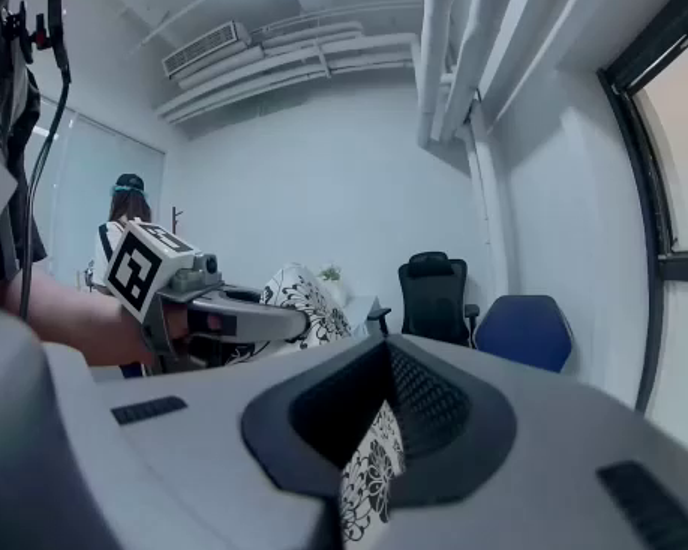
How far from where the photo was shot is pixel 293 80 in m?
1.62

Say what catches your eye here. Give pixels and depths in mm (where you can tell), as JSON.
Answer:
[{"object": "cushion", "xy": [376, 457]}, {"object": "blue chair", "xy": [528, 333], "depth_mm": 845}]

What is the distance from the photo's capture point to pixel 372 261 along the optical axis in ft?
6.24

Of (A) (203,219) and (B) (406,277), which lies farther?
(A) (203,219)

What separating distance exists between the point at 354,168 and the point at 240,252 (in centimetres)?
140.0

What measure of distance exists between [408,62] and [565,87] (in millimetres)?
1456

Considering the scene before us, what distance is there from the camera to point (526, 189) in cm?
98.7

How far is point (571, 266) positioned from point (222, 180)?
298.9 cm

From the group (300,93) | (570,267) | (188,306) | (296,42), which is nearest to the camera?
(188,306)

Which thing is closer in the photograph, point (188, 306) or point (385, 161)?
point (188, 306)

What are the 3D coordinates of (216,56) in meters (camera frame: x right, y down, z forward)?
(-1.276, -1.871, 1.368)

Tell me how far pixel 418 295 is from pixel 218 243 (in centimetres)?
207.6

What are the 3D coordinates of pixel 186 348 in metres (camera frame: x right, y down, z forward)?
(-0.157, 0.078, 0.212)

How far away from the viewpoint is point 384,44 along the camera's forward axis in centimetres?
118.1

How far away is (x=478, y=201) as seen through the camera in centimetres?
130.1

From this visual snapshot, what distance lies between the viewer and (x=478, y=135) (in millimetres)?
1071

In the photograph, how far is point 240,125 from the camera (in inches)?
83.50

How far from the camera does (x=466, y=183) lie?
1.61 meters
